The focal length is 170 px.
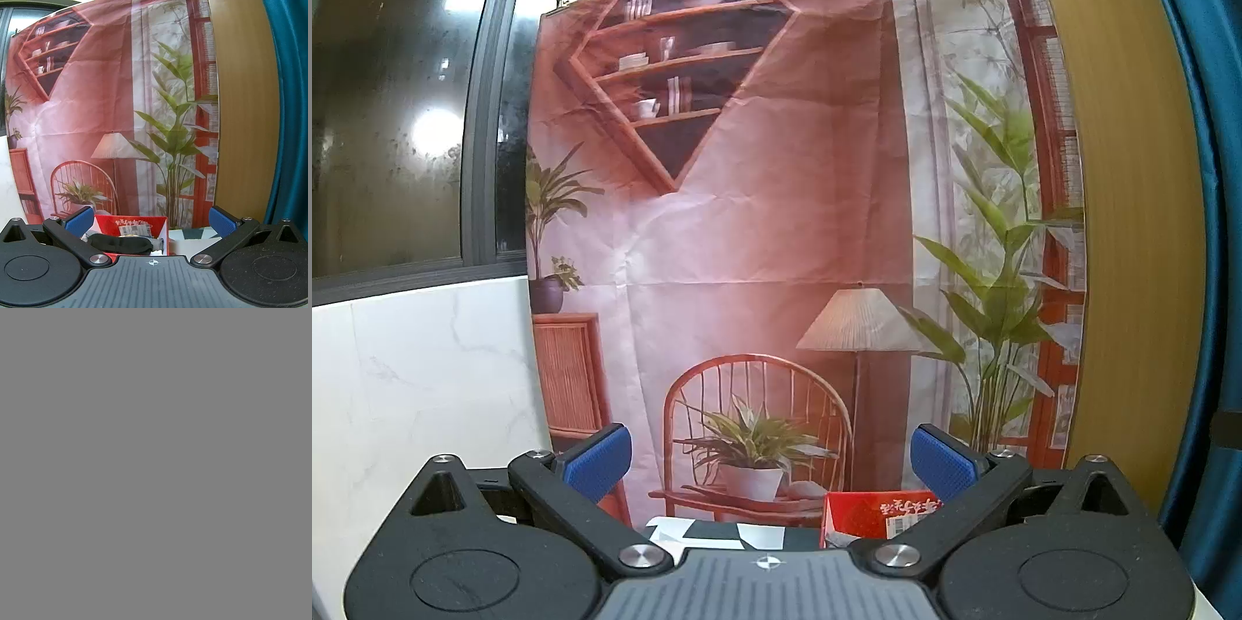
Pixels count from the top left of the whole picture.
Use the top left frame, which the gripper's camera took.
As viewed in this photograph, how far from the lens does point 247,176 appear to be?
725 mm

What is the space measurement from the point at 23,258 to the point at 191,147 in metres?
0.79

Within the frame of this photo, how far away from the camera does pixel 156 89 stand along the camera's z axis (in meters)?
0.75

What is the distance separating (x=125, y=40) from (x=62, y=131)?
0.54m

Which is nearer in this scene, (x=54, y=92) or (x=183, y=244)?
(x=183, y=244)

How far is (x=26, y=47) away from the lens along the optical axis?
0.71 meters

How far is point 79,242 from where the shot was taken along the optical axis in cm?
6.4

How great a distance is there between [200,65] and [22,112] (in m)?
0.98

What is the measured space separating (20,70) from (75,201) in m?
0.87

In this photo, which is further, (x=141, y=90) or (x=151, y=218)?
(x=141, y=90)

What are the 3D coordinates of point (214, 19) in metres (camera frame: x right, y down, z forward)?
(0.293, -0.659, 0.638)

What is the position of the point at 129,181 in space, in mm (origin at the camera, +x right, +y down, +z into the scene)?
(-120, 135, 857)

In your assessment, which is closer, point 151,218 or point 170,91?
point 151,218

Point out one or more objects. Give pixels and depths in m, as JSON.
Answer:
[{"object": "red box", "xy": [134, 222], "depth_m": 0.670}, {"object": "wooden panel", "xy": [242, 118], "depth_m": 0.696}]

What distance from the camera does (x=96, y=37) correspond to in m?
0.69

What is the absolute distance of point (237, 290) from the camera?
0.04 m

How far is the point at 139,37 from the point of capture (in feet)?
2.27

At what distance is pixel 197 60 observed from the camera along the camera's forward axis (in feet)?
2.32
